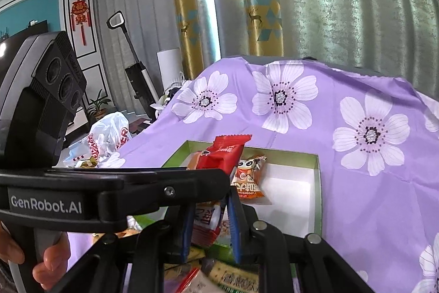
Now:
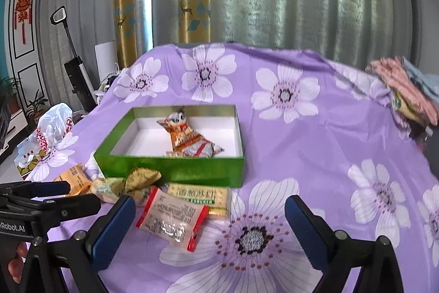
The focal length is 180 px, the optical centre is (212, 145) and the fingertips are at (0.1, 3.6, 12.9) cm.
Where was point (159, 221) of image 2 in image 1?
out of view
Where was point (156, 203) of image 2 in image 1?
[192, 289]
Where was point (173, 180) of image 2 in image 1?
[221, 259]
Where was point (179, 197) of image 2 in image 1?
[222, 284]
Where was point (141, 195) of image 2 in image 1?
[175, 274]
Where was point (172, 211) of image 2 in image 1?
out of view
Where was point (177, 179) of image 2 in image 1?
[226, 258]
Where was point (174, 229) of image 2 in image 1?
out of view
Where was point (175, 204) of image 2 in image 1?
out of view
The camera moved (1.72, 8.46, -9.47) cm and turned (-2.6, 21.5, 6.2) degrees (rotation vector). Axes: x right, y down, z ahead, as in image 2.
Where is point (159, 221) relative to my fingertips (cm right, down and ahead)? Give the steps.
In image 1: out of view, so can't triangulate
Depth by eye ≈ 23.3 cm
Right of the camera ≈ -7.6 cm
Down from the camera ≈ 10.8 cm
From the fingertips = (right, down, depth) - fingertips = (-7.6, 10.8, 23.3) - (0.1, 3.6, 12.9) = (-7.7, 7.2, 10.4) cm
Between the fingers? no
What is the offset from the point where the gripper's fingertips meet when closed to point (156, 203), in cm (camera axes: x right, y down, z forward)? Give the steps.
In image 1: (192, 289)
Lens distortion: too large to triangulate
Depth by eye ≈ 25.3 cm
Right of the camera ≈ -8.5 cm
Down from the camera ≈ 8.8 cm
From the fingertips = (right, down, depth) - fingertips = (-8.5, 8.8, 25.3) - (0.1, 3.6, 12.9) = (-8.6, 5.2, 12.4) cm
Between the fingers? no
